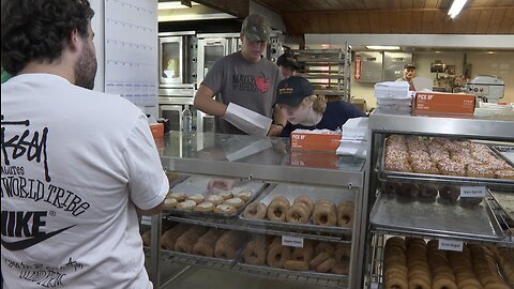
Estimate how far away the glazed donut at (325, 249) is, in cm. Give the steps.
Opposite edges: (315, 248), (334, 248)
True size: about 7.6 cm
Size in pixels = 334 - 315 = 19 px
Focal length: about 450 px
Distance from the camera = focal length * true size / size in pixels = 450 * 7.6 / 19 = 180.0 cm
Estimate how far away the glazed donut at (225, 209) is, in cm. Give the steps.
Opposite edges: (215, 207), (236, 212)
True size: about 8.7 cm
Size in pixels = sqrt((236 - 215)^2 + (212 - 207)^2) = 22 px
Distance from the camera = focal length * true size / size in pixels = 450 * 8.7 / 22 = 178.0 cm
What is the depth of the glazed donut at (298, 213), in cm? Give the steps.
Opposite edges: (286, 213), (310, 213)
True size: about 9.1 cm
Size in pixels = 310 - 286 = 24 px
Distance from the camera = focal length * true size / size in pixels = 450 * 9.1 / 24 = 170.6 cm
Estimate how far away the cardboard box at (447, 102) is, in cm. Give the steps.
Opposite edges: (412, 103), (475, 105)
True size: about 22.8 cm
Size in pixels = sqrt((475 - 412)^2 + (105 - 103)^2) = 63 px
Distance from the camera = focal length * true size / size in pixels = 450 * 22.8 / 63 = 162.9 cm
